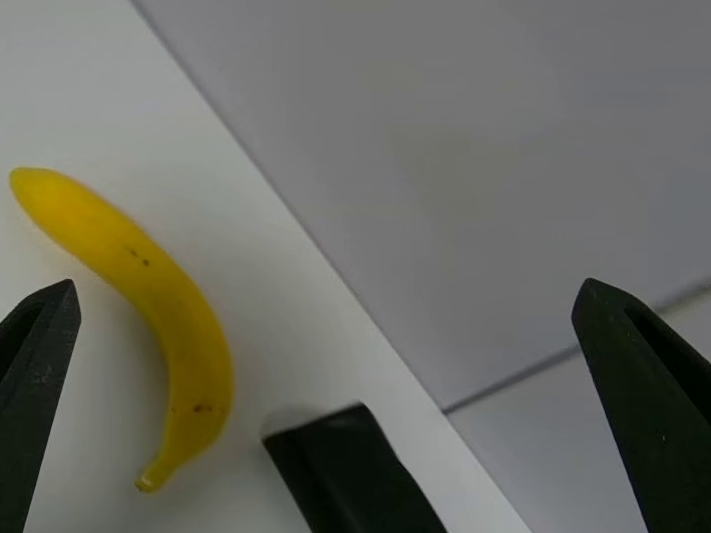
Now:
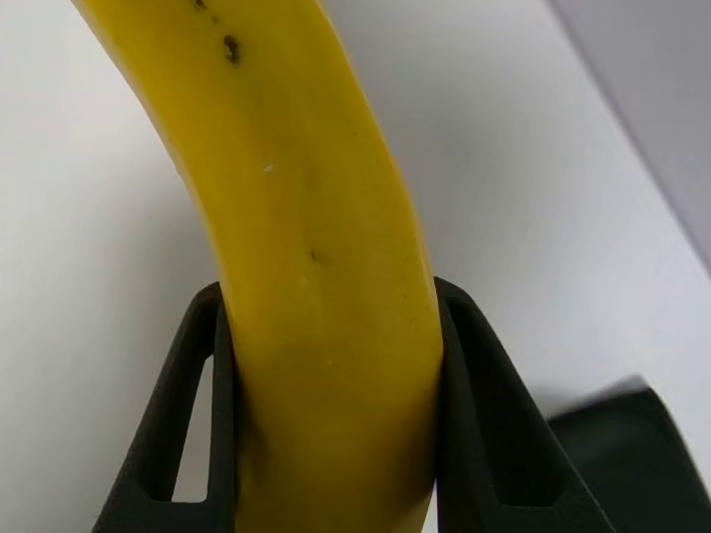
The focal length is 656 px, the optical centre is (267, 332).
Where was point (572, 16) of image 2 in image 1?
[308, 219]
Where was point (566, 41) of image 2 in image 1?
[308, 231]
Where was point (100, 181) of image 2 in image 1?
hidden
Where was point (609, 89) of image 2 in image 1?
[332, 255]
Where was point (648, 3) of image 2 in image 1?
[336, 211]
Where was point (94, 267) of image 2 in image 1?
hidden
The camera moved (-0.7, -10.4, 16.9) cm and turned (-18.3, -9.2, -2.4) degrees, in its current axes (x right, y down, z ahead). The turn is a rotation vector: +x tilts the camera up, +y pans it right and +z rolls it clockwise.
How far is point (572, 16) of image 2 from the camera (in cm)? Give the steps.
In image 1: (308, 219)
Lens distortion: small
Corrected for the turn = (308, 219) rotated by (18.3, 9.2, 2.4) degrees = (438, -20)
Disparity in x = 438 - 572 = -134 px
Pixels from centre = 438 - 267 = 171 px
Depth = (focal length * move right - pixels from centre * move ahead) / disparity = (656 * (-0.7) - 171 * 16.9) / (-134) = (-459.2 - 2889.9) / (-134) = -3349.1 / (-134) = 25.0 cm
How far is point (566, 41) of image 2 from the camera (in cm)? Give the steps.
In image 1: (308, 231)
Lens distortion: small
Corrected for the turn = (308, 231) rotated by (18.3, 9.2, 2.4) degrees = (437, -5)
Disparity in x = 437 - 566 = -129 px
Pixels from centre = 437 - 267 = 170 px
Depth = (focal length * move right - pixels from centre * move ahead) / disparity = (656 * (-0.7) - 170 * 16.9) / (-129) = (-459.2 - 2873) / (-129) = -3332.2 / (-129) = 25.8 cm
